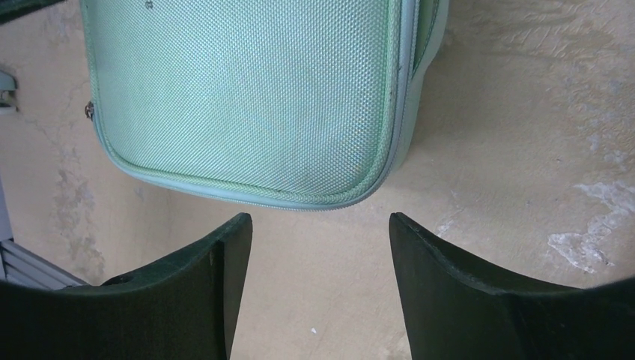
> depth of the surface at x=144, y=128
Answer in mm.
209
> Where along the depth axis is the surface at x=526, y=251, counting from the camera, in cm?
21.8
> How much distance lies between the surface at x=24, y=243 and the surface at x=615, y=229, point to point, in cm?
77.3
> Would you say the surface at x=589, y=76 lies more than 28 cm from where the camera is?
no
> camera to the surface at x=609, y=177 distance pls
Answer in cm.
18.9
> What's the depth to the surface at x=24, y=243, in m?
0.546
